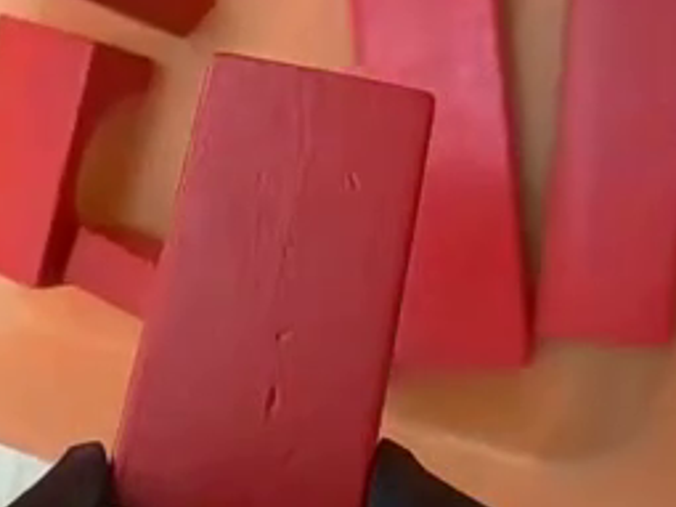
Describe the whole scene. A red rectangular block is close to the camera, between two dark gripper fingertips at the bottom edge. Several more red blocks lie behind it on an orange surface, and a bit of something white shows at the lower left.
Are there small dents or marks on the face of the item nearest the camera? Yes, its face has several small dents and scratches.
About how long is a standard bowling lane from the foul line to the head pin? It is about 18.3 metres, or 60 feet, long.
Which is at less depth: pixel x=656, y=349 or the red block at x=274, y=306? The red block at x=274, y=306
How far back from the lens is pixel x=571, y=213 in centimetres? 18.4 centimeters
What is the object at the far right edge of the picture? It is a long red block lying on the orange surface.
